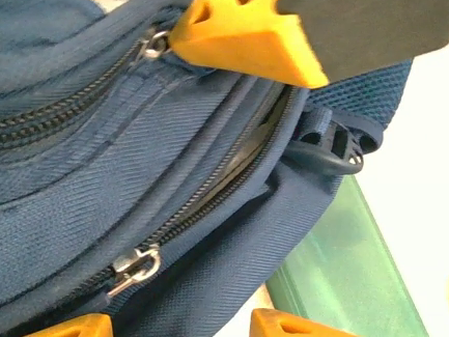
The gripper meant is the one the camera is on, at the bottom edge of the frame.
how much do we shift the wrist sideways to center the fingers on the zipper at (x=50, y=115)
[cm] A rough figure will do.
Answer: It comes to 3 centimetres left.
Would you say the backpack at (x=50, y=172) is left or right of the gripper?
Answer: Should be left.
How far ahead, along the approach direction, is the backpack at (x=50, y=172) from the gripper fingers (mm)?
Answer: The backpack at (x=50, y=172) is 12 millimetres ahead.
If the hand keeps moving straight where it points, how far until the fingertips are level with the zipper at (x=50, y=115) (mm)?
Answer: It's 13 millimetres.
